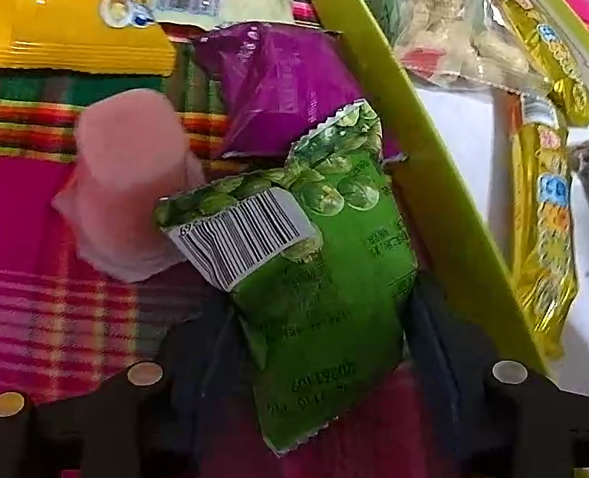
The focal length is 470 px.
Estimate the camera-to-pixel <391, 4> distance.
16.2 centimeters
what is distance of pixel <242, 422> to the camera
12.1 centimeters
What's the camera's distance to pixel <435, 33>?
16.2 centimeters
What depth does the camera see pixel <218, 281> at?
10.5 centimeters
